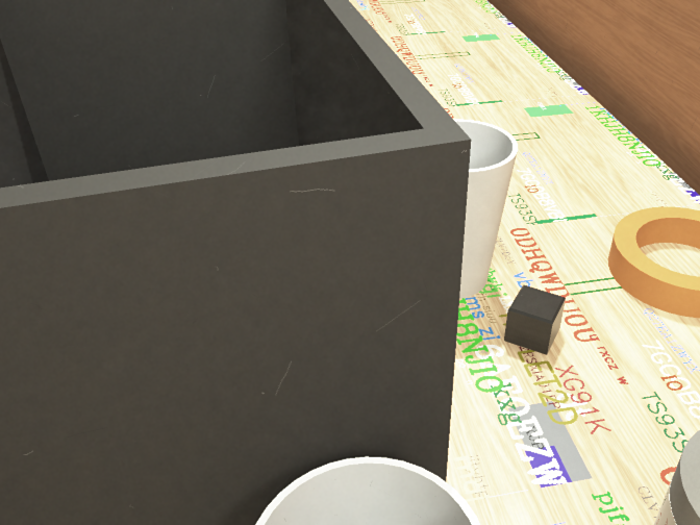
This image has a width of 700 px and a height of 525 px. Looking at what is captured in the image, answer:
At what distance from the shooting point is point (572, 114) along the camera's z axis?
2.422 feet

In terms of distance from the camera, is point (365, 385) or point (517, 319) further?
point (517, 319)

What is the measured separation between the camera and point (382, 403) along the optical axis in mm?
280

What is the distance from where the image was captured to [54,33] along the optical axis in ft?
1.446

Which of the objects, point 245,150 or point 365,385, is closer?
point 365,385

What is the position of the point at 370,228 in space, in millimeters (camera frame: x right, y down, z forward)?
(7, -11, 228)

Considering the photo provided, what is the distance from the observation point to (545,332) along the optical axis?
1.427 ft

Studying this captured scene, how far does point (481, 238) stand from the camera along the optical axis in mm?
462

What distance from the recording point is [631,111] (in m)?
0.743

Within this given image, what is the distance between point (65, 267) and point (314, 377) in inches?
3.83

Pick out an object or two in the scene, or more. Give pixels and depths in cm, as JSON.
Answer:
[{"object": "block", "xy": [534, 319], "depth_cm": 43.3}]

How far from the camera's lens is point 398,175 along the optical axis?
219mm

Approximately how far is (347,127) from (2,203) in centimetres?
18.1

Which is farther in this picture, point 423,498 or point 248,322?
point 423,498

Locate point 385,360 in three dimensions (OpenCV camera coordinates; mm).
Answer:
(14, 38, 266)

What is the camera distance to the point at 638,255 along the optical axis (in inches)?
19.27

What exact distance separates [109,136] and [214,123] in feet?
0.232

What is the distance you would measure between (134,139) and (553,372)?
326mm
